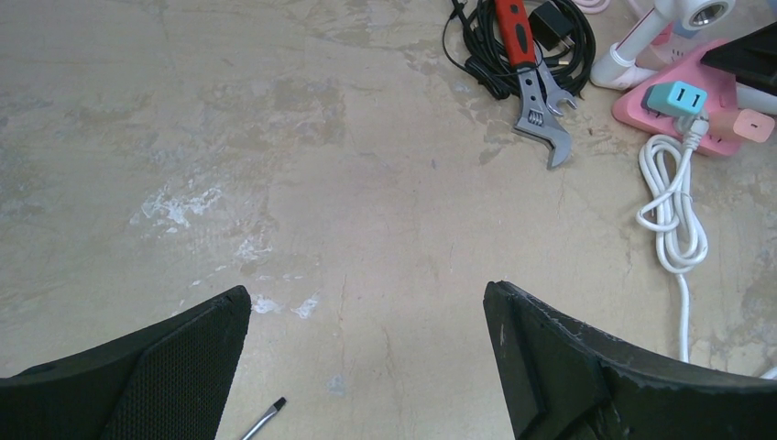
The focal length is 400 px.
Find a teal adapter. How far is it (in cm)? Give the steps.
Location: (676, 97)
Opposite edges: (669, 115), (681, 81)
Span in pixels = sqrt((681 - 669)^2 + (115 - 81)^2) = 36 px
True span: about 3.6 cm
Depth = focal length * true span / span in pixels = 400 * 3.6 / 36 = 40.0 cm
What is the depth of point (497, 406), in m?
0.351
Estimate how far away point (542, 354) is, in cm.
10.2
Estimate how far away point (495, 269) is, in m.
0.391
